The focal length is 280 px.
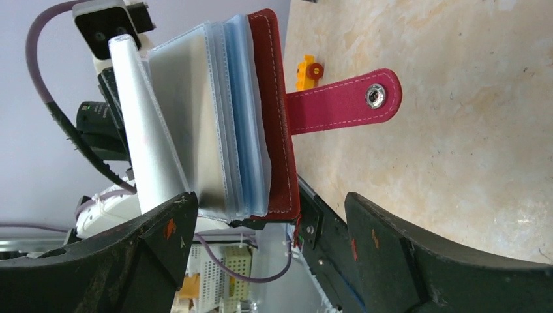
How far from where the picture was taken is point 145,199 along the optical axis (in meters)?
0.15

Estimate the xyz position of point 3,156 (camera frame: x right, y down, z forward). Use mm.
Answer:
(-644, -4, 658)

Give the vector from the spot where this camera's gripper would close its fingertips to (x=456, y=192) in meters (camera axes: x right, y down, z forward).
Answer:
(0.146, 0.007, 0.073)

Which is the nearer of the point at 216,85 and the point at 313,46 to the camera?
the point at 216,85

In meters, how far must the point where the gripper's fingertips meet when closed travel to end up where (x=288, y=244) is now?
0.46

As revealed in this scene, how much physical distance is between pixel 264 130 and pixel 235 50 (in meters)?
0.04

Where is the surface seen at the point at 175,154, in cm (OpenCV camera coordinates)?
(-5.3, -0.2, 14.8)

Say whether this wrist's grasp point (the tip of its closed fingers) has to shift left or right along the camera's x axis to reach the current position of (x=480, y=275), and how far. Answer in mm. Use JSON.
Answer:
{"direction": "right", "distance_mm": 42}

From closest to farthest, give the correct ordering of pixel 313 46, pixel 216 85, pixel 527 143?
pixel 216 85, pixel 527 143, pixel 313 46

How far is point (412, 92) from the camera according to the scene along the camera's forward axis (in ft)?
0.90

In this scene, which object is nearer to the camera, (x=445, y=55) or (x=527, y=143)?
(x=527, y=143)

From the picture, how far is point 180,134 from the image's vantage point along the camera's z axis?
15.1cm

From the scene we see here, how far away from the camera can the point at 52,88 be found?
0.64 m

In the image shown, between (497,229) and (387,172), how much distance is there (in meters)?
0.12

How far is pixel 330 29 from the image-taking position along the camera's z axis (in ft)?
1.49

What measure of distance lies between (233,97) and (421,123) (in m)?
0.20

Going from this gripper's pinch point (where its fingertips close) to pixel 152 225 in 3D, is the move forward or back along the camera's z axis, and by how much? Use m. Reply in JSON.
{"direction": "back", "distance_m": 0.052}

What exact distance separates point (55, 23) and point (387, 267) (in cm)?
80.8

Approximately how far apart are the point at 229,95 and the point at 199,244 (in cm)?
78.2

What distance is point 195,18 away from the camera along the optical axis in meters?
0.68

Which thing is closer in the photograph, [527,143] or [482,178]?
[527,143]

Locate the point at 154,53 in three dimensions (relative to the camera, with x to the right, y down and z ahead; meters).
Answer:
(-0.067, -0.057, 0.154)

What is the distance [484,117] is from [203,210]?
206 mm

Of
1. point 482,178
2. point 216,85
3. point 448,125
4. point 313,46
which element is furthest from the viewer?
point 313,46

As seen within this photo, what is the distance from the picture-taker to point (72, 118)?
0.67 metres

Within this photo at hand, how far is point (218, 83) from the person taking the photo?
0.437ft

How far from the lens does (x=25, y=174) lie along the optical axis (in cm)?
67.9
